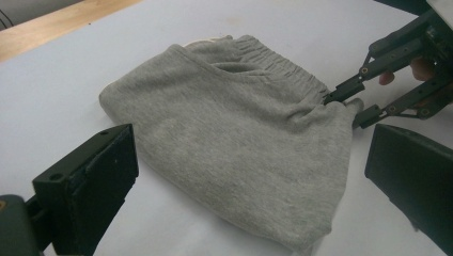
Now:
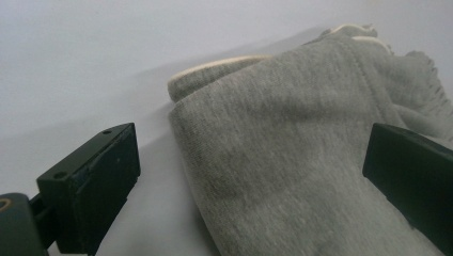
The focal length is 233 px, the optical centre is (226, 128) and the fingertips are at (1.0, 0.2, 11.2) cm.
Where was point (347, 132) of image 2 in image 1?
[197, 85]
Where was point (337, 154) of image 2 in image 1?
[196, 97]
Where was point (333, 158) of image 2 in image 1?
[193, 99]
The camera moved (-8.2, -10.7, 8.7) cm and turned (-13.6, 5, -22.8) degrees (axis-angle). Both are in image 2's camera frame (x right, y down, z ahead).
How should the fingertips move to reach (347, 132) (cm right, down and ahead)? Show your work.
In image 1: (197, 85)
Lens distortion: small
Without the rotation = (197, 85) rotated by (13.6, -5, 22.8) degrees = (206, 11)
Parallax in x = 206 - 347 = -141 px
Pixels from centre = 206 - 226 = -20 px
Depth = (focal length * move right - pixels from centre * move ahead) / parallax = (233 * (-8.2) - (-20) * 8.7) / (-141) = (-1910.6 - (-174)) / (-141) = -1736.6 / (-141) = 12.3 cm
Right of the camera = (x - centre x) * depth / focal length = (347 - 226) * 12.3 / 233 = 6.4 cm
Down from the camera = (y - centre y) * depth / focal length = (132 - 128) * 12.3 / 233 = 0.2 cm
Offset = (right, down, depth) - fingertips = (6.4, 0.2, 12.3) - (1.0, 0.2, 11.2) = (5.4, 0.0, 1.1) cm
If I closed now, would that point be between the fingertips? no
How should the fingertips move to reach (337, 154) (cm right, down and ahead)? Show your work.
In image 1: (196, 97)
Lens distortion: small
Without the rotation = (196, 97) rotated by (13.6, -5, 22.8) degrees = (200, 24)
Parallax in x = 200 - 337 = -137 px
Pixels from centre = 200 - 226 = -26 px
Depth = (focal length * move right - pixels from centre * move ahead) / parallax = (233 * (-8.2) - (-26) * 8.7) / (-137) = (-1910.6 - (-226.2)) / (-137) = -1684.4 / (-137) = 12.3 cm
Right of the camera = (x - centre x) * depth / focal length = (337 - 226) * 12.3 / 233 = 5.9 cm
Down from the camera = (y - centre y) * depth / focal length = (154 - 128) * 12.3 / 233 = 1.4 cm
Offset = (right, down, depth) - fingertips = (5.9, 1.4, 12.3) - (1.0, 0.2, 11.2) = (4.9, 1.2, 1.1) cm
If I closed now, would that point be between the fingertips? maybe
